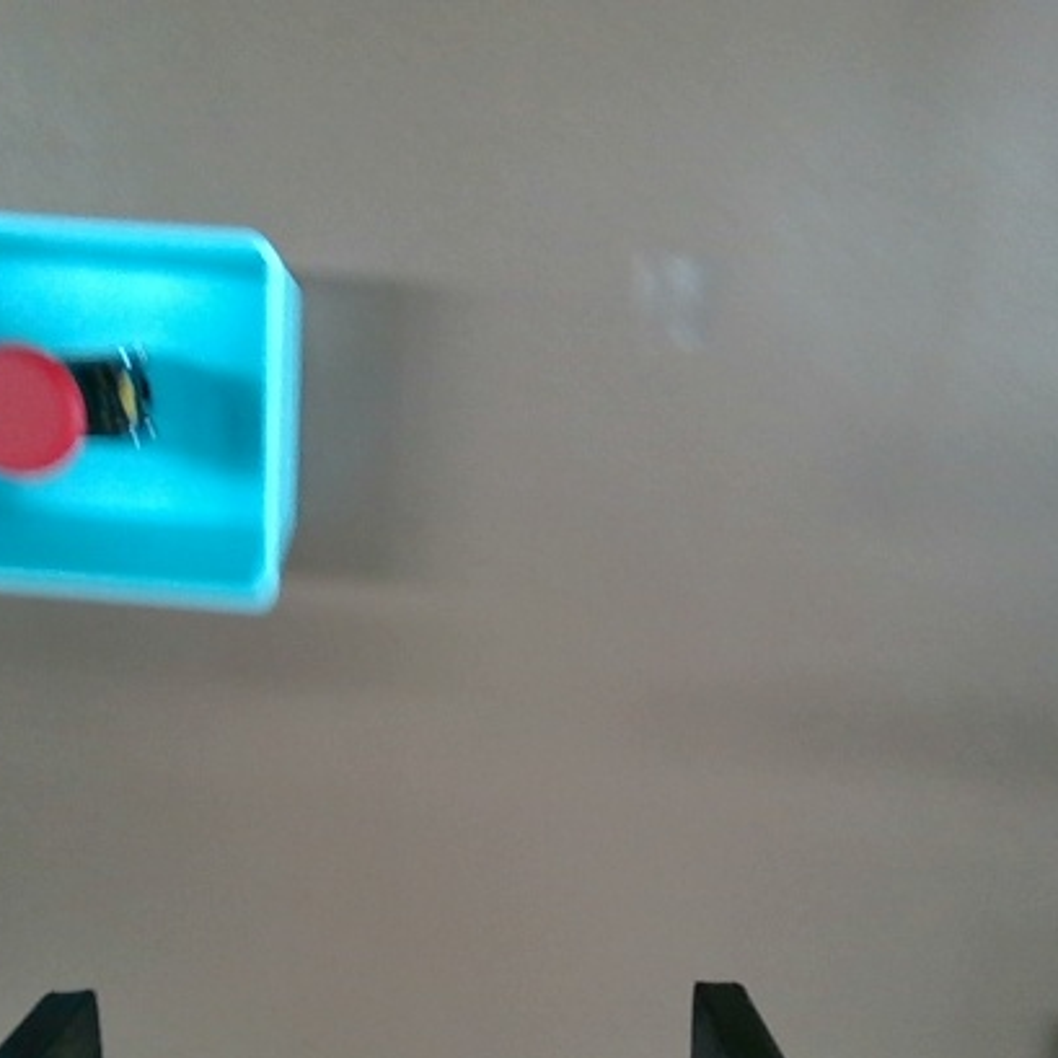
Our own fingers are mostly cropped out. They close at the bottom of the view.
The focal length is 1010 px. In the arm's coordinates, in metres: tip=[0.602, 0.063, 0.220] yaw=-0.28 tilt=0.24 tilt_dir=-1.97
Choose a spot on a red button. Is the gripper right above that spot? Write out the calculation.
Red button: pixel (21, 410)
Spot straight below the gripper: (454, 604)
Offset right in the picture ≈ -0.117 m
Offset up in the picture ≈ 0.084 m
Picture right, in the arm's axes = (cos(yaw), sin(yaw)) = (cos(-0.28), sin(-0.28)) = (0.961, -0.276)
Picture up, in the arm's axes = (-sin(yaw), cos(yaw)) = (0.276, 0.961)
Move = offset right * picture right + offset up * picture up = -0.117 * (0.961, -0.276) + 0.084 * (0.276, 0.961) = (-0.089, 0.113) m
New position = tip + move = (0.602, 0.063) + (-0.089, 0.113) = (0.513, 0.176) m
Distance to move = sqrt((-0.089)^2 + 0.113^2) = 0.144 m
Lined up (within 0.02 m)? 0.144 >= 0.02, so no
